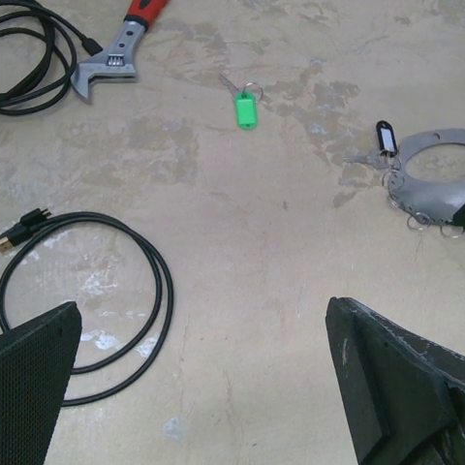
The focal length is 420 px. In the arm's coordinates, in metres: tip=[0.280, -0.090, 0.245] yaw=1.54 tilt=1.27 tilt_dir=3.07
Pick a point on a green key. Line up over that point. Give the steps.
Green key: pixel (245, 107)
Going straight down, the gripper lands at: (187, 374)
Offset right in the picture ≈ 0.051 m
Offset up in the picture ≈ 0.283 m
Picture right, in the arm's axes = (cos(yaw), sin(yaw)) = (cos(1.54), sin(1.54)) = (0.031, 1.000)
Picture up, in the arm's axes = (-sin(yaw), cos(yaw)) = (-1.000, 0.031)
Move = offset right × picture right + offset up × picture up = 0.051 × (0.031, 1.000) + 0.283 × (-1.000, 0.031) = (-0.281, 0.060) m
Goal = tip + move = (0.280, -0.090) + (-0.281, 0.060) = (-0.001, -0.030) m
Distance to move = √((-0.281)² + 0.060²) = 0.287 m
Lined up before the move (within 0.02 m)? 0.287 ≥ 0.02, so no
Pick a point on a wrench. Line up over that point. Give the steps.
Wrench: pixel (120, 58)
Going straight down, the gripper lands at: (187, 374)
Offset right in the picture ≈ -0.090 m
Offset up in the picture ≈ 0.327 m
Picture right, in the arm's axes = (cos(yaw), sin(yaw)) = (cos(1.54), sin(1.54)) = (0.031, 1.000)
Picture up, in the arm's axes = (-sin(yaw), cos(yaw)) = (-1.000, 0.031)
Move = offset right × picture right + offset up × picture up = -0.090 × (0.031, 1.000) + 0.327 × (-1.000, 0.031) = (-0.330, -0.080) m
Goal = tip + move = (0.280, -0.090) + (-0.330, -0.080) = (-0.050, -0.170) m
Distance to move = √((-0.330)² + (-0.080)²) = 0.340 m
Lined up before the move (within 0.02 m)? 0.340 ≥ 0.02, so no
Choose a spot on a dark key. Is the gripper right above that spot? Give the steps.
Dark key: pixel (385, 139)
Going straight down, the gripper lands at: (187, 374)
Offset right in the picture ≈ 0.213 m
Offset up in the picture ≈ 0.259 m
Picture right, in the arm's axes = (cos(yaw), sin(yaw)) = (cos(1.54), sin(1.54)) = (0.031, 1.000)
Picture up, in the arm's axes = (-sin(yaw), cos(yaw)) = (-1.000, 0.031)
Move = offset right × picture right + offset up × picture up = 0.213 × (0.031, 1.000) + 0.259 × (-1.000, 0.031) = (-0.252, 0.221) m
Goal = tip + move = (0.280, -0.090) + (-0.252, 0.221) = (0.028, 0.131) m
Distance to move = √((-0.252)² + 0.221²) = 0.335 m
Lined up (within 0.02 m)? 0.335 ≥ 0.02, so no
